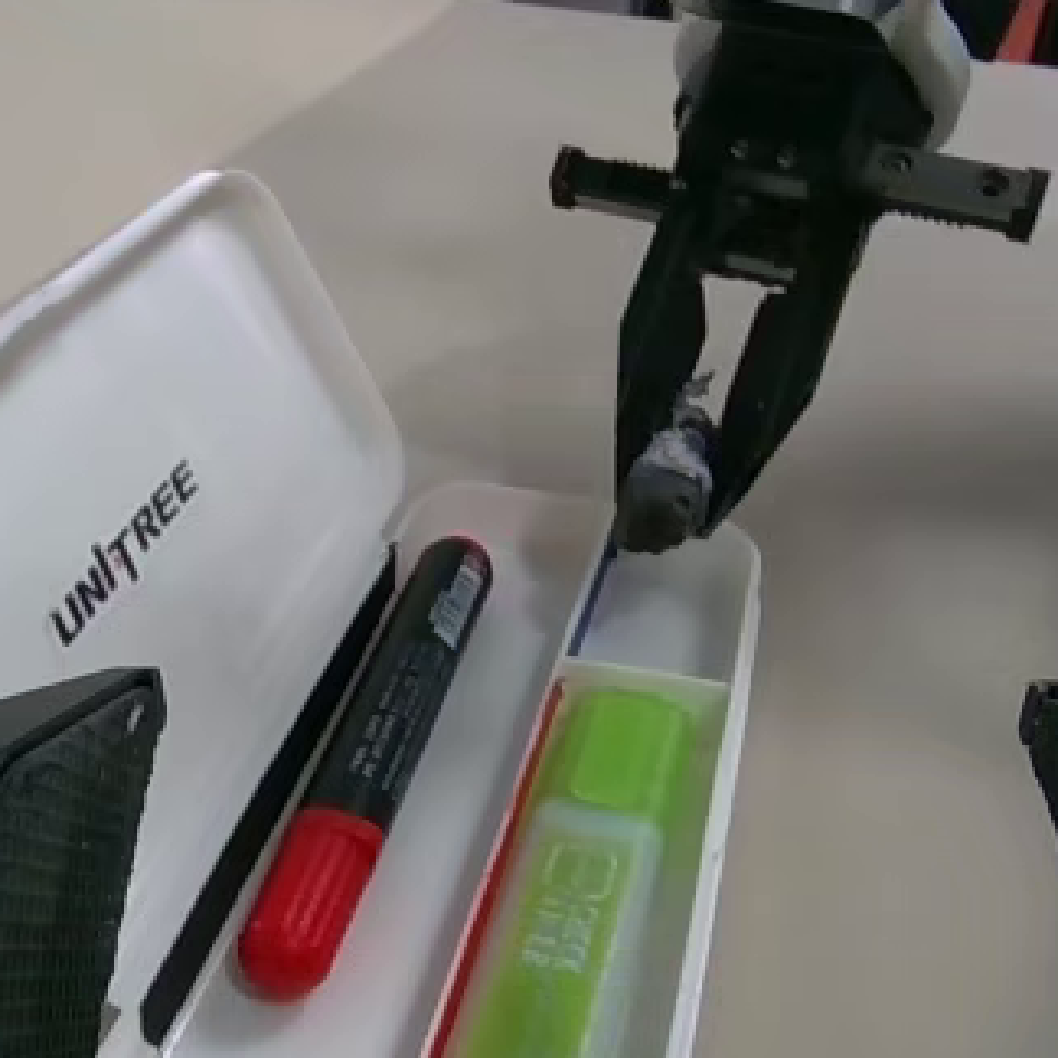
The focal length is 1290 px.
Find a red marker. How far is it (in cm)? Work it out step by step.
Position in the image: (305, 909)
Endpoints: (324, 749), (405, 785)
Apparent span = √((405 − 324)² + (785 − 749)²) = 89 px
Physical span ≈ 1.8 cm
Distance from the camera = focal length × physical span / apparent span = 1290 × 1.8 / 89 = 26.1 cm
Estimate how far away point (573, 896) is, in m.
0.25
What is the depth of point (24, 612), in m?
0.21
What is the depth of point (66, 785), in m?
0.08
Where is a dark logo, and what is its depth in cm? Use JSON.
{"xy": [115, 560], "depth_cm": 23.3}
